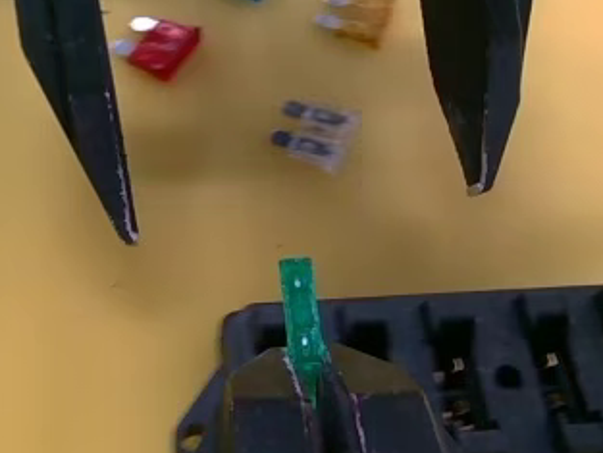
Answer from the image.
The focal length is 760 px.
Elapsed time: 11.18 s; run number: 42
Operator: Tell me the distance between the camera and the spot at pixel (203,174).
Robot: 7 inches.
Operator: Say which is more distant from the camera: the green fuse near (297,317) or the spot at pixel (241,351).
Robot: The spot at pixel (241,351).
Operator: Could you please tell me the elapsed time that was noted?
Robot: The elapsed time noted was 11.18 s.
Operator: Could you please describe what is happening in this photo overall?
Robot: A gripper's dark fingers reach over a yellowish surface, and a small translucent piece is held upright near the bottom of the view. Behind it is a black slotted box, and several small blade-type pieces with metal or dark prongs lie scattered farther away.
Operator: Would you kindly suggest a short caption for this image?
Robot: Gripper holding a fuse by a slotted box
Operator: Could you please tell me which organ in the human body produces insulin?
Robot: The pancreas
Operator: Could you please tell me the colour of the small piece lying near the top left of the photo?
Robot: The small piece near the top left is red.
